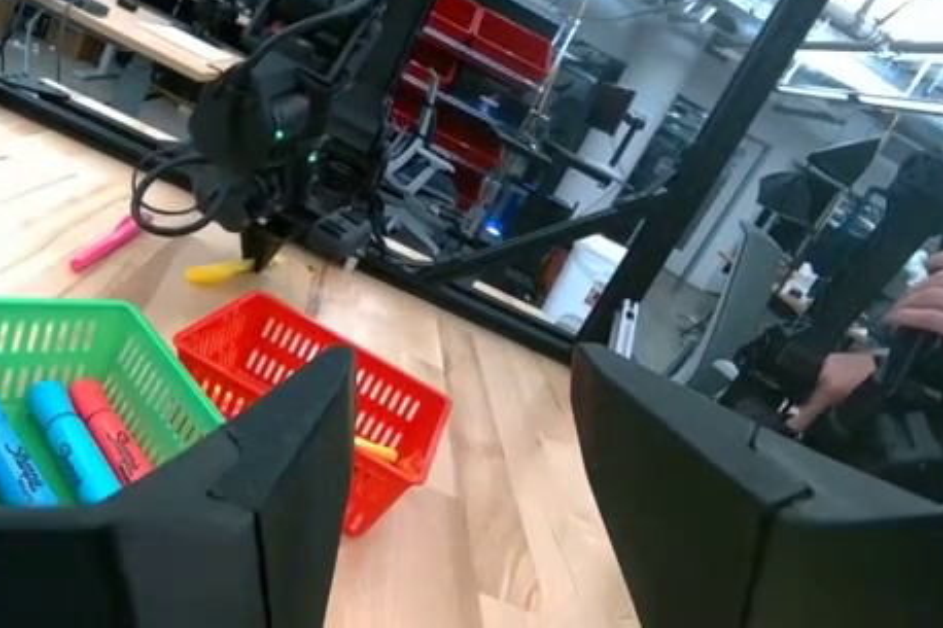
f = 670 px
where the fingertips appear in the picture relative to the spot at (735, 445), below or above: above
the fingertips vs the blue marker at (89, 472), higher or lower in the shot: higher
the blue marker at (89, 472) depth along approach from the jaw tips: 5.7in
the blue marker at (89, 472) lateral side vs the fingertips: left
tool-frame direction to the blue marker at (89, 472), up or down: down
